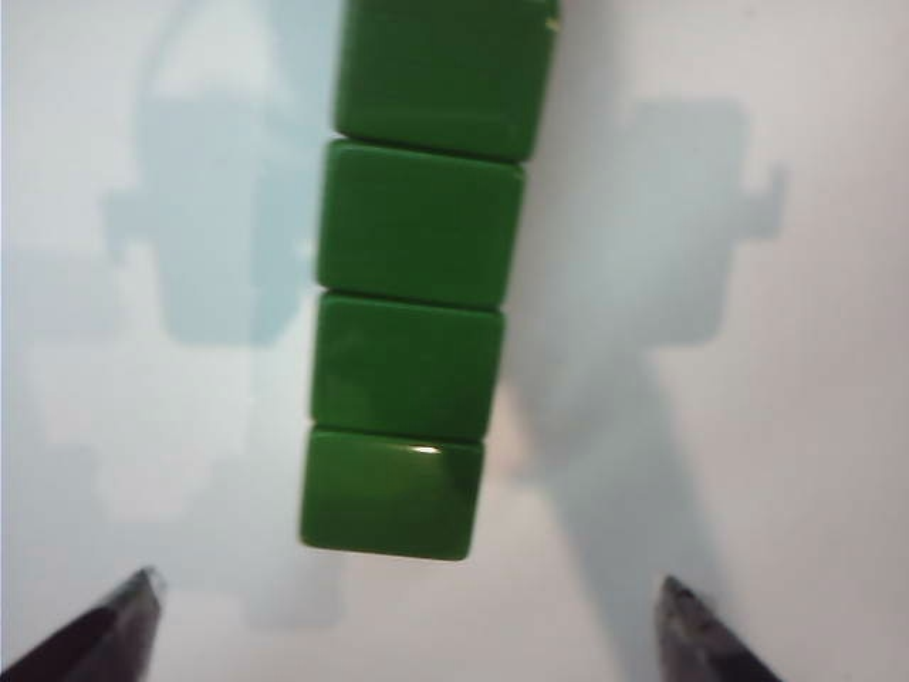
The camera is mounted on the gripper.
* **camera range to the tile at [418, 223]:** 14.0 cm
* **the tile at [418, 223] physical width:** 4.2 cm
